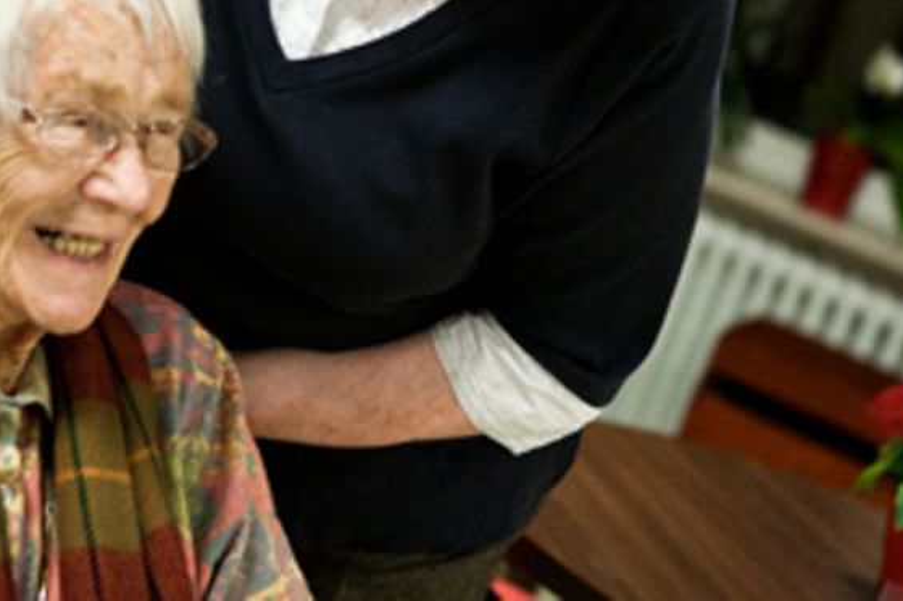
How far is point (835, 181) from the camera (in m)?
4.801
